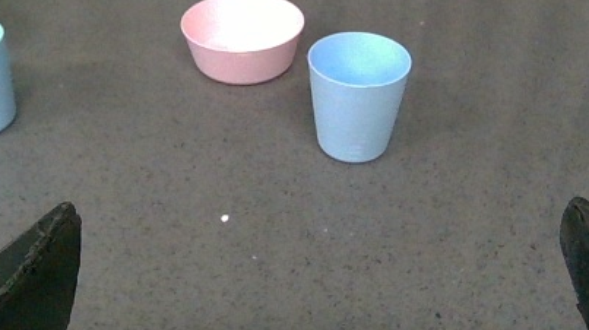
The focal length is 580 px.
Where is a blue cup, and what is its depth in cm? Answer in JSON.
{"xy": [360, 70], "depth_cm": 48.0}
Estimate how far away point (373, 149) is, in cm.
45.8
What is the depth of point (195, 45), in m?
0.552
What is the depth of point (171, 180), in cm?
45.0
